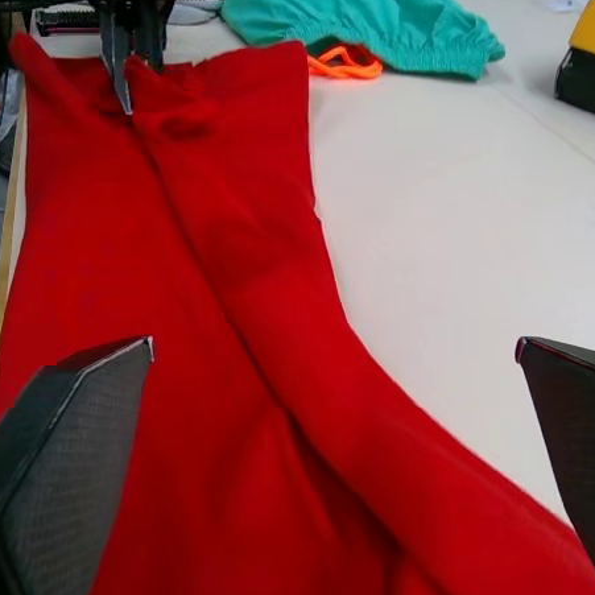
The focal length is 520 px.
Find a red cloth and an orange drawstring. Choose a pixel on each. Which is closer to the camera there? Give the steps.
Red cloth: at (293, 490), depth ≈ 15.6 cm
Orange drawstring: at (364, 65), depth ≈ 45.4 cm
Compare the depths: 15.6 < 45.4
Closer to the camera: red cloth
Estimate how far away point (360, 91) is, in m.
0.423
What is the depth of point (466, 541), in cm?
14.7
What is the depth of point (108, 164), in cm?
26.7
